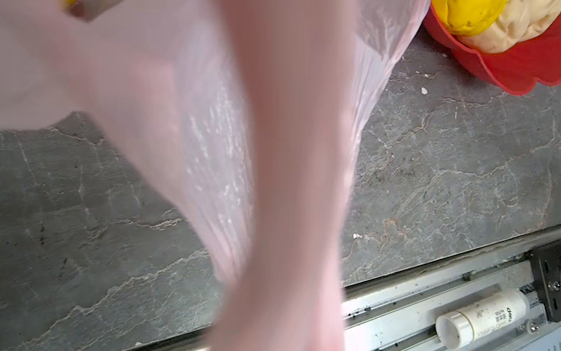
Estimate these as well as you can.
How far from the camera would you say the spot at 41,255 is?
18.8 centimeters.
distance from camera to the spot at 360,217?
27.4 centimeters.
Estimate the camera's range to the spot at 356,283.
26.6 centimeters.
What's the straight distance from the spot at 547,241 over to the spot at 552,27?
22.6 centimeters.
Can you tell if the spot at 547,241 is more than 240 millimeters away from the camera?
Yes.
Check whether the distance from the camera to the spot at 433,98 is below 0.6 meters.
Yes.
